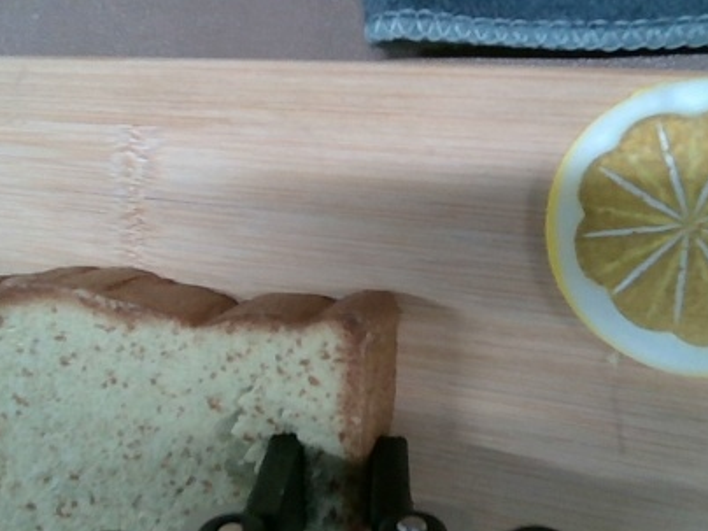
From this vantage point, how far off is point (13,16)?
A: 49 millimeters
B: 124 millimeters
C: 198 millimeters
D: 78 millimeters

C

Depth reading at point (226,372)?
A: 226 millimeters
B: 323 millimeters
C: 158 millimeters
D: 463 millimeters

C

Tell me how much more distant point (367,302) is than point (633,179).

23 millimeters

Of the two, point (151,431) and point (388,526), which is closest to the camera?
A: point (151,431)
B: point (388,526)

B

Need depth of point (665,169) from the camera.
A: 64 millimeters
B: 129 millimeters

B

